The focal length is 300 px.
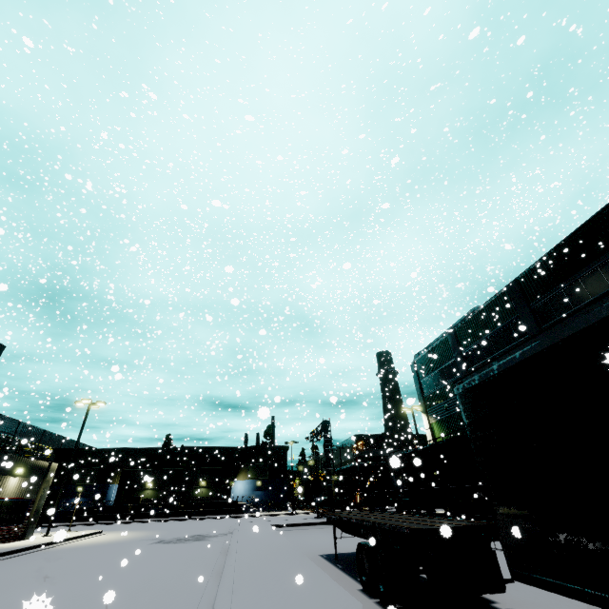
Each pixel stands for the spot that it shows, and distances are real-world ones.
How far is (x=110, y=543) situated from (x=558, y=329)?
2682 centimetres

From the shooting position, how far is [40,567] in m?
12.7

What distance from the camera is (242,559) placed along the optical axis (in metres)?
11.0

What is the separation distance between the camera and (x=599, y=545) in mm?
3275

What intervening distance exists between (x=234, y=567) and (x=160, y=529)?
84.5 ft

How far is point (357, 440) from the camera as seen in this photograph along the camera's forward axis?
5341cm

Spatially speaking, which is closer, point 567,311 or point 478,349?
point 567,311

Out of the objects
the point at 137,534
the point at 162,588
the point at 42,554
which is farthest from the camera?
the point at 137,534

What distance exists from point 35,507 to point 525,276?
39.7 metres

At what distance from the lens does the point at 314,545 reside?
16859 millimetres

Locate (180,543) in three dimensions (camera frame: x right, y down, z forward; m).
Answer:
(-7.40, 14.27, 18.16)

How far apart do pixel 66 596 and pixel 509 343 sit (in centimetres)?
2709

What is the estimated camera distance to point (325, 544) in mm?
17031

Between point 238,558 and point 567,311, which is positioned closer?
point 238,558

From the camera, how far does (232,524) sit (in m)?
30.7

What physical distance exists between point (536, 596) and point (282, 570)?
661 cm

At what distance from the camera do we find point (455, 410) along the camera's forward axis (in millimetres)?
28516

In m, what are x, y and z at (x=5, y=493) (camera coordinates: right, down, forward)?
(-19.49, 12.30, 19.83)

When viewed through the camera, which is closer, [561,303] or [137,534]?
[561,303]

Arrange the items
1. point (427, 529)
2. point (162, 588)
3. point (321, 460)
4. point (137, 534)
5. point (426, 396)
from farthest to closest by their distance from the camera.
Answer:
point (321, 460), point (426, 396), point (137, 534), point (162, 588), point (427, 529)

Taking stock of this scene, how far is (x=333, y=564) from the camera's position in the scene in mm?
11977

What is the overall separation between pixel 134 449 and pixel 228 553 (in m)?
54.4

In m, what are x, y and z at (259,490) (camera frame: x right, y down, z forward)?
(-8.37, 34.46, 56.41)
